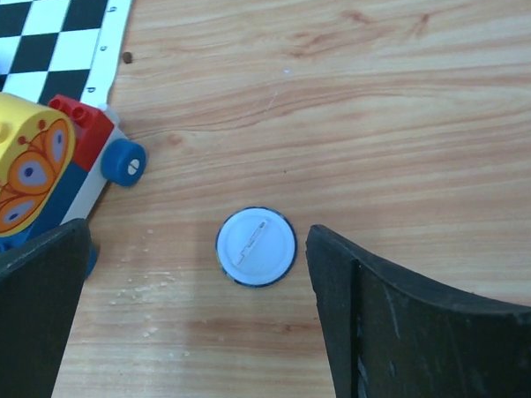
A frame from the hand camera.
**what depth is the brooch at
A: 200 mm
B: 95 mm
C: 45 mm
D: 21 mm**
A

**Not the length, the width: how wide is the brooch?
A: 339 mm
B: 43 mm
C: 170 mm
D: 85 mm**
B

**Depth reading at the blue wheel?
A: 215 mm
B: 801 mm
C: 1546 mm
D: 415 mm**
A

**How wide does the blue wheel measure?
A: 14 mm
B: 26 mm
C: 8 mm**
B

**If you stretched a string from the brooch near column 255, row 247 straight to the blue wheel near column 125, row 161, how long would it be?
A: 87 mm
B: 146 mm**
A

